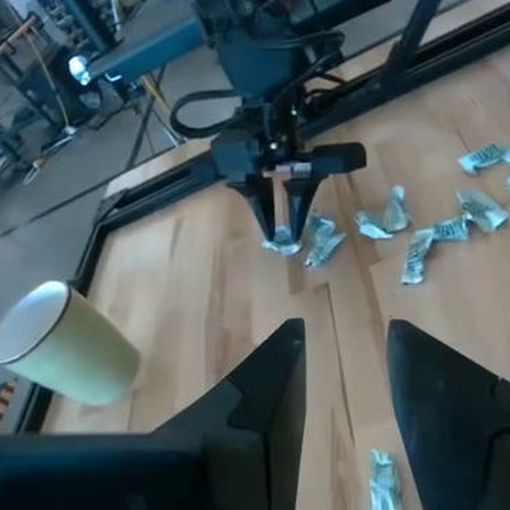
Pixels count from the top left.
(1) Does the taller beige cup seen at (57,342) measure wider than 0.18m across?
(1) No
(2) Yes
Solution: 1
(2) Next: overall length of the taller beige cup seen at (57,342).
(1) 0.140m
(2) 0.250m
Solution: 1
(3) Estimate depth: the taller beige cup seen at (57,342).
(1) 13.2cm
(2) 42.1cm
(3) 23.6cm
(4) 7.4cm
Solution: 2
